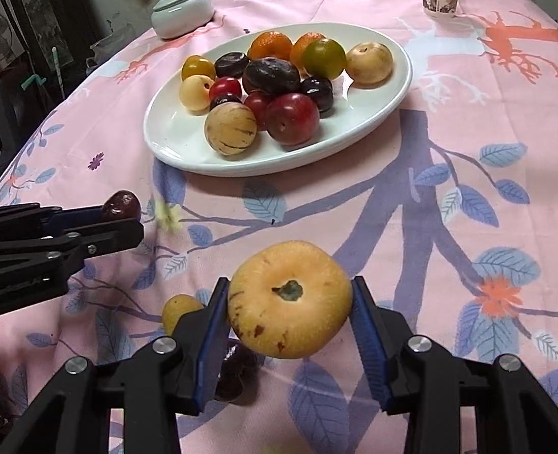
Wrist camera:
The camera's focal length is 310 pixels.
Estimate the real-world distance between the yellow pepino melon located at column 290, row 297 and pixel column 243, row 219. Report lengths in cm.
11.5 cm
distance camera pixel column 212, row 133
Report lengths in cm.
22.3 cm
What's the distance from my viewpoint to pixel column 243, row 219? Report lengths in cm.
21.2 cm
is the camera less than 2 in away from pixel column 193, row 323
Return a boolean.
false
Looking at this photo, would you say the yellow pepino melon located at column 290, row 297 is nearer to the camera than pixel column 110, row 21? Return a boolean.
true
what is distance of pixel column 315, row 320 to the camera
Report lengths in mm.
101 mm
